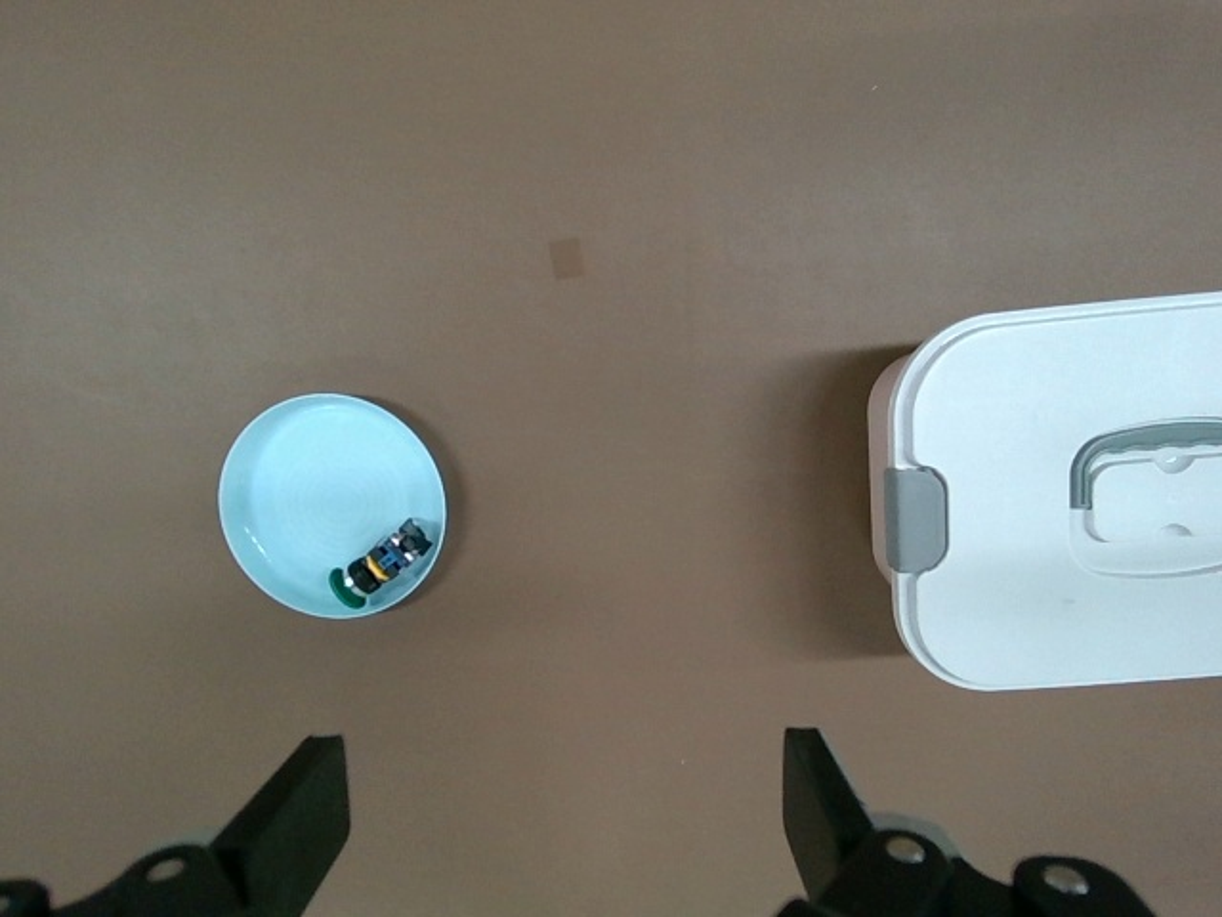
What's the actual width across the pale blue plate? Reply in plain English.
The breadth of the pale blue plate is about 19cm.
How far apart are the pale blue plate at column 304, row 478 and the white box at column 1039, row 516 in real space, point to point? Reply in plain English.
The white box lies at a distance from the pale blue plate of about 54cm.
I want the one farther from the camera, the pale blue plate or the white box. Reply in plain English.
Of the pale blue plate and the white box, the camera is farther from the pale blue plate.
